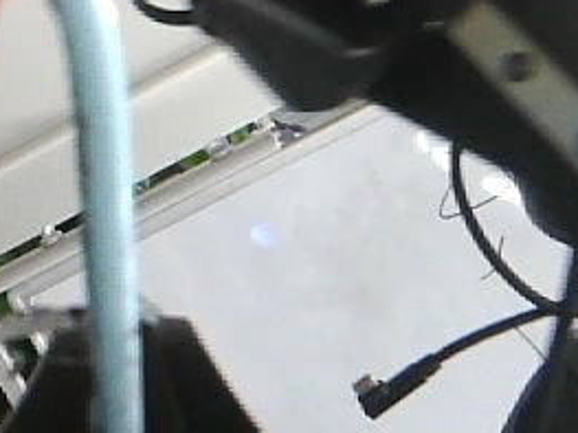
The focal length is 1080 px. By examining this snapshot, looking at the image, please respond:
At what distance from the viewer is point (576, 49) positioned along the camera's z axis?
183mm

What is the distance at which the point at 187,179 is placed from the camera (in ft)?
3.50

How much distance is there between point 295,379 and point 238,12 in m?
0.95

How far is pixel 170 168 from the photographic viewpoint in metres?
1.32

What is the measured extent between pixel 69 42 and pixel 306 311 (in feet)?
3.28

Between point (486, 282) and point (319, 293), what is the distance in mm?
157

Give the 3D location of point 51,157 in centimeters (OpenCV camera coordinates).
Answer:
(-28.9, -7.1, 130.2)

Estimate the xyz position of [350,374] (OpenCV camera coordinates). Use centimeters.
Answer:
(5.7, 15.3, 109.3)

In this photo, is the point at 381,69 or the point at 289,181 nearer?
the point at 381,69

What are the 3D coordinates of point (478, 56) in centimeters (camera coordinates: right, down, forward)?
(3.0, -2.6, 18.1)

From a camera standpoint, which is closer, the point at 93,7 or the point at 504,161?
the point at 93,7

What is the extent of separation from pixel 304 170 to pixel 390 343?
0.19 metres

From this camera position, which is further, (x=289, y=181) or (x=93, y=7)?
(x=289, y=181)

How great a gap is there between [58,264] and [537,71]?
0.90 meters

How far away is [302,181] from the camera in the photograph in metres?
1.05

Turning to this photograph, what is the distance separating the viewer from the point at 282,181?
3.450ft

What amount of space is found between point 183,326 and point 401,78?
0.09 m

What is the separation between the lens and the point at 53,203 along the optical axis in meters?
1.32

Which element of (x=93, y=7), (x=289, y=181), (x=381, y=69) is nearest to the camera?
(x=93, y=7)

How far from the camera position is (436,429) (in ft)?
3.63

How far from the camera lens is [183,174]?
107.4 centimetres

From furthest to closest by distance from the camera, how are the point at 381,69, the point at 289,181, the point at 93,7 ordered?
1. the point at 289,181
2. the point at 381,69
3. the point at 93,7

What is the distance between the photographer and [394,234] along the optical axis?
1.07 m
